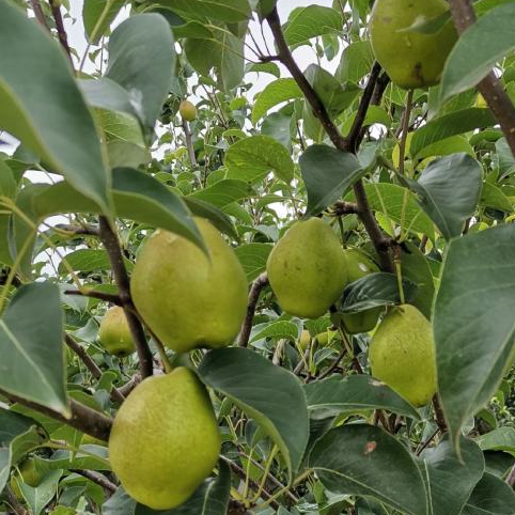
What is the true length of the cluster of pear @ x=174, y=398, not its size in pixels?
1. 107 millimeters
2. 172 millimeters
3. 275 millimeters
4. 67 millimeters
2.

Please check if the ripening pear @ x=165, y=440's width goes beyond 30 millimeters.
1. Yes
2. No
1.

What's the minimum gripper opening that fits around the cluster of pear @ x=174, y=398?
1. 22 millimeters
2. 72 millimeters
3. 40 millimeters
2.

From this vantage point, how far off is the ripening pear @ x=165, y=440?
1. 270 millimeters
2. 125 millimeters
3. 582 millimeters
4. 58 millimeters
3.

